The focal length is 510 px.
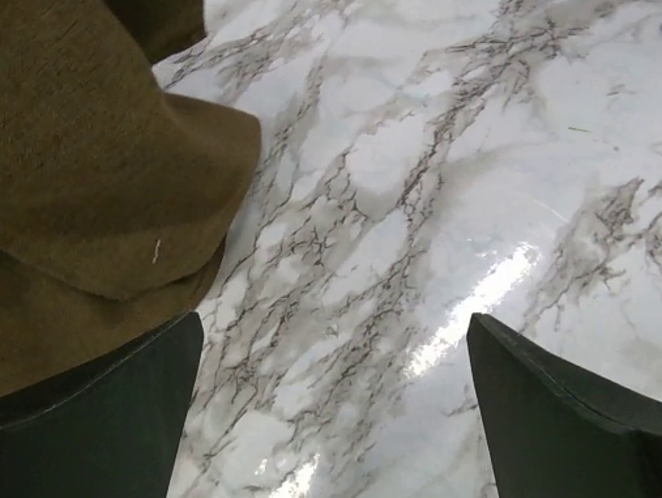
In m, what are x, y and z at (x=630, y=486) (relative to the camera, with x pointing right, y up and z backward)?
(0.038, -0.030, -0.062)

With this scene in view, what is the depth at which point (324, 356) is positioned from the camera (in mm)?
285

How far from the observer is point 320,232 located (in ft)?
1.036

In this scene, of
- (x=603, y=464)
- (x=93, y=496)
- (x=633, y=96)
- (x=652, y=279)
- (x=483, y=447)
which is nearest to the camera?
(x=603, y=464)

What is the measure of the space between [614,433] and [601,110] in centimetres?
31.3

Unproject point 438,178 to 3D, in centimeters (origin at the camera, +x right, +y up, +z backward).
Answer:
(6.7, 4.4, -32.0)

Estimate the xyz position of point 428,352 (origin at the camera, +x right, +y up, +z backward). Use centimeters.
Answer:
(5.4, -5.7, -27.8)

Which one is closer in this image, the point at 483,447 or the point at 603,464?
the point at 603,464

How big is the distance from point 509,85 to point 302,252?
0.590ft

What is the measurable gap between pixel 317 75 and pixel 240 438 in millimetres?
245

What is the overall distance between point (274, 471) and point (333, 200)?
0.527 feet

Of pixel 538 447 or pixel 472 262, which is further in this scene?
pixel 472 262

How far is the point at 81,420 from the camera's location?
88 mm

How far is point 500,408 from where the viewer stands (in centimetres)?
11.9

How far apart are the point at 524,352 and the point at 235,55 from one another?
0.337 meters

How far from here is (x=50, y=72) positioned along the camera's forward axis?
17.4 cm

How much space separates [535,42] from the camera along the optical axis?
35.2cm

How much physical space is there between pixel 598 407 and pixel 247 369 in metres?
0.231

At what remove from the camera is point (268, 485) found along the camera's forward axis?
0.262 meters

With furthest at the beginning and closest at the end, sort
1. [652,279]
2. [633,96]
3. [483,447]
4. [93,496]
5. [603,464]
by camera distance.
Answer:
[633,96] > [652,279] > [483,447] > [93,496] > [603,464]

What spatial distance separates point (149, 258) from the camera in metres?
0.254

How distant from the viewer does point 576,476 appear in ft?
0.254

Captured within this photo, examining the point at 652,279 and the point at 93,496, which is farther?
the point at 652,279
